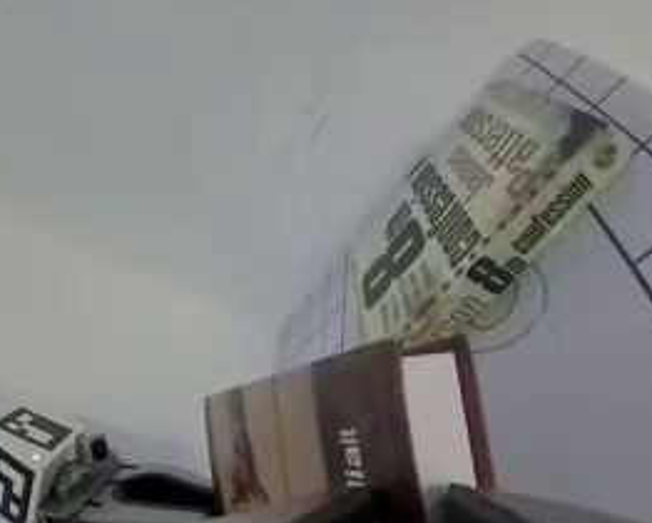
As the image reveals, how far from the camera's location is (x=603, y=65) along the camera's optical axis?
24.2 cm

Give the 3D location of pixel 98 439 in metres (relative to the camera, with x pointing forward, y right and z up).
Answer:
(0.279, -0.194, -0.139)

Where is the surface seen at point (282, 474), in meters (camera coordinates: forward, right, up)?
(0.152, -0.022, -0.092)

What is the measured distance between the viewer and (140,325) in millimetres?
585

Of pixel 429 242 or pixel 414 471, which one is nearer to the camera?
pixel 414 471

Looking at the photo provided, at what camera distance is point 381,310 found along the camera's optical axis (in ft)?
1.040

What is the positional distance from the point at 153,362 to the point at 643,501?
597 mm

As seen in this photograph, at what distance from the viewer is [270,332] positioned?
704mm

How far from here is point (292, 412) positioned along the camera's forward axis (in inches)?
5.89

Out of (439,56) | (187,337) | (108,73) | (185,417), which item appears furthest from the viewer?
(187,337)

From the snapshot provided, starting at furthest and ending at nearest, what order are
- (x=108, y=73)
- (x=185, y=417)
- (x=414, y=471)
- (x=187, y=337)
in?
(x=187, y=337), (x=185, y=417), (x=108, y=73), (x=414, y=471)

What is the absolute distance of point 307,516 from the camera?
0.086 m

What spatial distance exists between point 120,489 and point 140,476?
25 mm

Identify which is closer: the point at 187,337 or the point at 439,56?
the point at 439,56

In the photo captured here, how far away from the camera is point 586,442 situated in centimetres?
14.0

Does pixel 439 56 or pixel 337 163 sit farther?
pixel 337 163

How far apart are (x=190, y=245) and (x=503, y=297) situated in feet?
1.637

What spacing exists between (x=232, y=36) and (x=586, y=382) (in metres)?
0.473

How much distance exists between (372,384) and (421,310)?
6.17 inches

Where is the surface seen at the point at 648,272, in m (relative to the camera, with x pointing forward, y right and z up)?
(0.147, 0.162, -0.001)

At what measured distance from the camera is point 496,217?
0.754 ft

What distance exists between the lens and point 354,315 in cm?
44.9

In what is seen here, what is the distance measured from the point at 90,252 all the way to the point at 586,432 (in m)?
0.723
